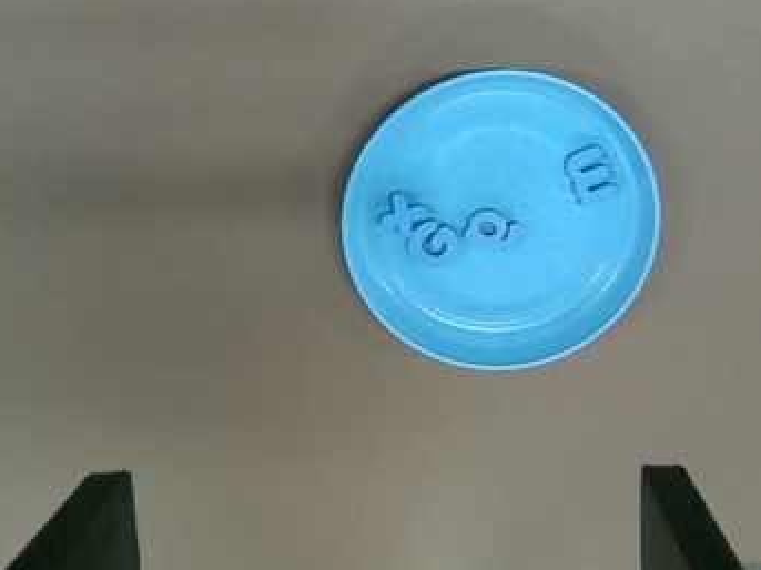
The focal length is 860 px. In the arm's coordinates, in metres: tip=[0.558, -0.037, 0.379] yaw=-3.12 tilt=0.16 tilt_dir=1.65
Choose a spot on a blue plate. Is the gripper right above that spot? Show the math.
Blue plate: pixel (473, 311)
Where the gripper would land: (413, 105)
Gap right in the image ≈ 0.036 m
Gap up in the image ≈ -0.141 m
Image right, in the arm's axes = (cos(yaw), sin(yaw)) = (cos(-3.12), sin(-3.12)) = (-1.000, -0.022)
Image up, in the arm's axes = (-sin(yaw), cos(yaw)) = (0.022, -1.000)
Move = gap right × image right + gap up × image up = 0.036 × (-1.000, -0.022) + (-0.141) × (0.022, -1.000) = (-0.039, 0.140) m
Goal = tip + move = (0.558, -0.037) + (-0.039, 0.140) = (0.519, 0.103) m
Distance to move = √((-0.039)² + 0.140²) = 0.145 m
Lined up (within 0.02 m)? 0.145 ≥ 0.02, so no
